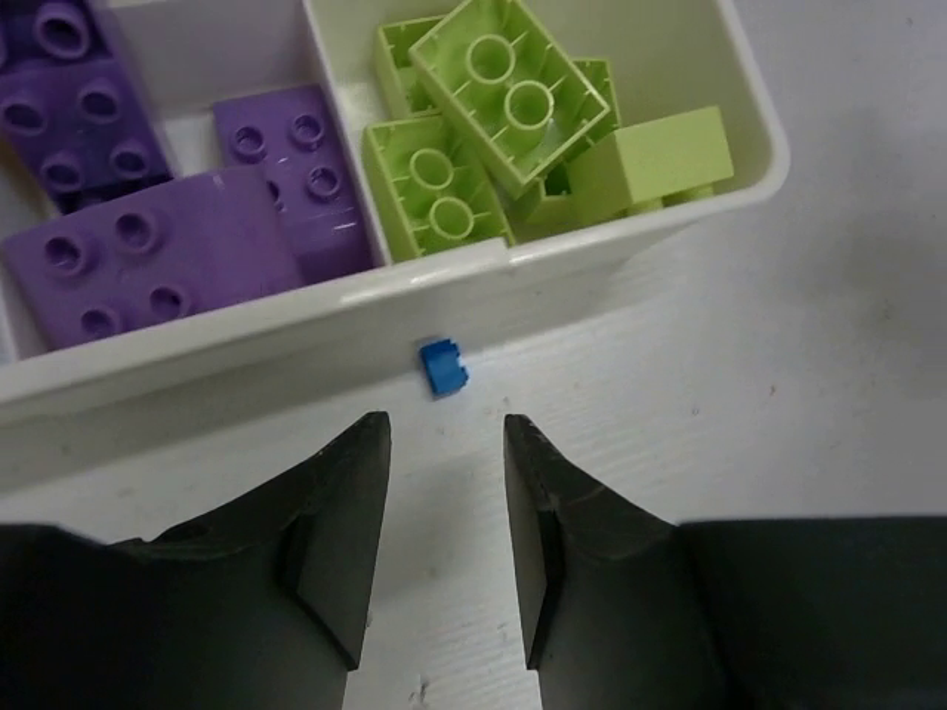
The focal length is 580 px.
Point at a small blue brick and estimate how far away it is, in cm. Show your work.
Location: (446, 373)
Edges: (435, 341), (453, 393)
Span in pixels = √((453 − 435)² + (393 − 341)²) = 55 px
Physical span ≈ 1.7 cm
Depth = focal length × physical span ÷ span in pixels = 580 × 1.7 ÷ 55 = 17.9 cm
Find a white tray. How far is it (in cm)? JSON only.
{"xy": [678, 52], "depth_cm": 17.0}
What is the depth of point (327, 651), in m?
0.086
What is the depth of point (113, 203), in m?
0.120
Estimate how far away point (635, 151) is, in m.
0.145
